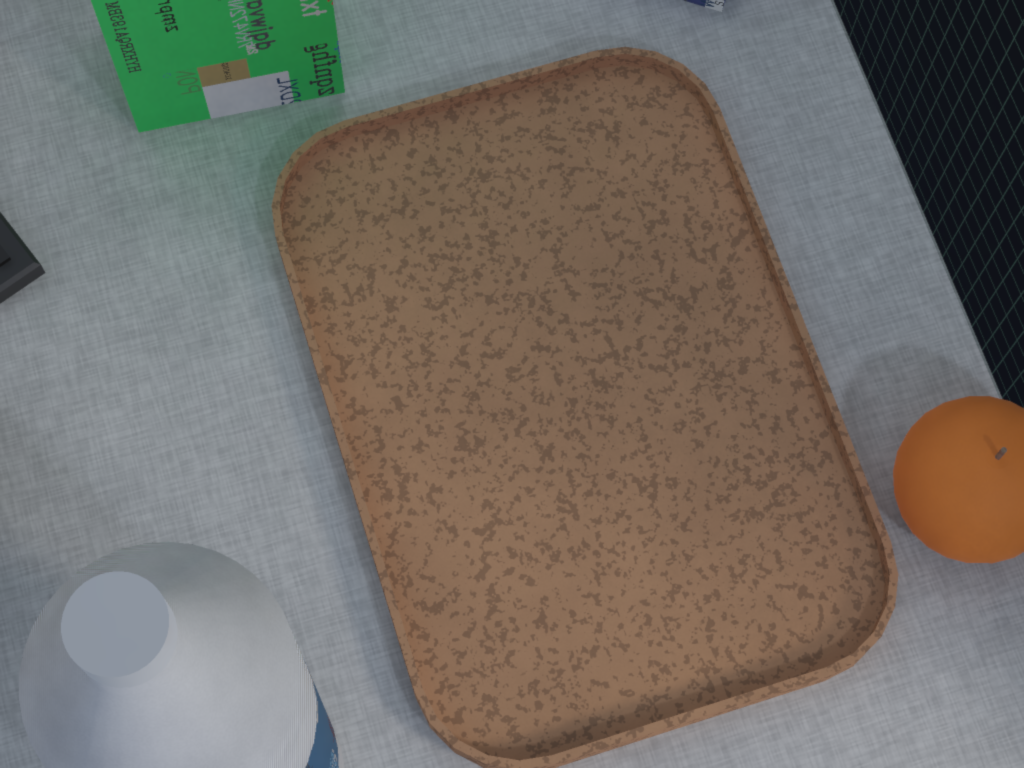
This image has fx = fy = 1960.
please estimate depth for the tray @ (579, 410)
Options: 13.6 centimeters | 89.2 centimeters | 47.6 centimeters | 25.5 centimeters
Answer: 89.2 centimeters
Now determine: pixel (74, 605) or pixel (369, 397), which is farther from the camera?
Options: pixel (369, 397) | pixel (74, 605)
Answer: pixel (369, 397)
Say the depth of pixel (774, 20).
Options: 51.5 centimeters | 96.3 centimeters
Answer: 96.3 centimeters
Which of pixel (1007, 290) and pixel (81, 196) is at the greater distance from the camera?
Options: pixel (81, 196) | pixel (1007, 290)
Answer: pixel (1007, 290)
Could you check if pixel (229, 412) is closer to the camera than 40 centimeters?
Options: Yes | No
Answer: No
